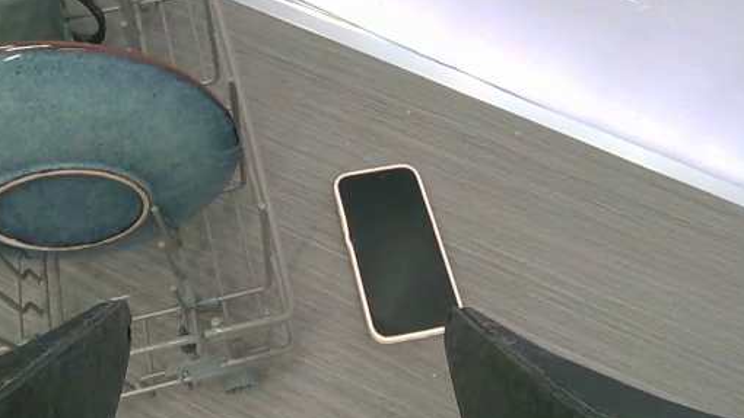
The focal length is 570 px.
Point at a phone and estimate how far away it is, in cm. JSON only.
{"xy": [396, 251], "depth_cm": 46.7}
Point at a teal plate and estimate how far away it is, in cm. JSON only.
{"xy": [45, 134], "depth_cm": 27.1}
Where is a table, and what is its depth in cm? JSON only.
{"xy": [556, 294], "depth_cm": 46.0}
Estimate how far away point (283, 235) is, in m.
0.477
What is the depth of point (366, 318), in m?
0.444
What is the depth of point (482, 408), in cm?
12.1
